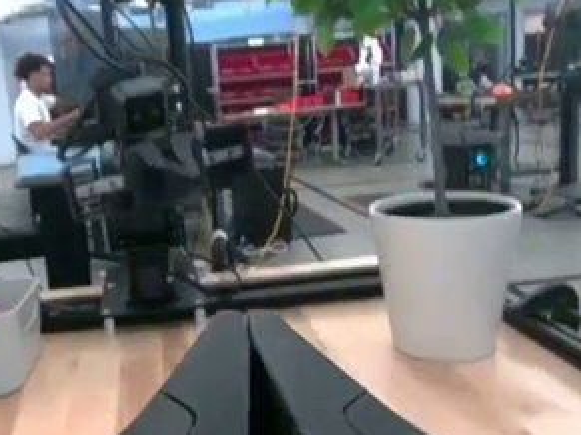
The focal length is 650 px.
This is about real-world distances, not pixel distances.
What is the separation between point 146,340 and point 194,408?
25.97 inches

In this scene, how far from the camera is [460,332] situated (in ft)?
2.033

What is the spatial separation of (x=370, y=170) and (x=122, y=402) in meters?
5.583

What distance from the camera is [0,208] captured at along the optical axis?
3.779ft

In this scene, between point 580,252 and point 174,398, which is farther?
point 580,252

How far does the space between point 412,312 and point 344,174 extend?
5420 mm

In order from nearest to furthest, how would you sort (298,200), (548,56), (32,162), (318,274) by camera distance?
(318,274) → (32,162) → (548,56) → (298,200)

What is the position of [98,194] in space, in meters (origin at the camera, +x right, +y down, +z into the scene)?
(-0.177, -0.021, 0.578)

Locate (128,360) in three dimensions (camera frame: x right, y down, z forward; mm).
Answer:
(-167, 148, 647)

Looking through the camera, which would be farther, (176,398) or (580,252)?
(580,252)

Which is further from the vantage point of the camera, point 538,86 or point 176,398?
point 538,86

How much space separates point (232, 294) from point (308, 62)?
517.0 centimetres

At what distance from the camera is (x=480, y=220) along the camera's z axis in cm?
58.8

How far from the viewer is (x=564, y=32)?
16.313 ft

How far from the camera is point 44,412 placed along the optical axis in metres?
0.543

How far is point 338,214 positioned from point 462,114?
1.308m

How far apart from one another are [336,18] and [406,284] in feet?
0.808

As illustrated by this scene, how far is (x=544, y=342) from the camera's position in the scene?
66.2 centimetres

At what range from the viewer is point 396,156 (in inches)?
238.41

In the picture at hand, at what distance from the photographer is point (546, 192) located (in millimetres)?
5099

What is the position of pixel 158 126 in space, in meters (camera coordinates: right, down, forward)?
(-0.129, -0.088, 0.617)

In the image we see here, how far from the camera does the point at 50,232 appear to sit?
105.9 cm

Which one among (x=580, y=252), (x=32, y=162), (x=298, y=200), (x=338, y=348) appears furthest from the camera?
(x=298, y=200)
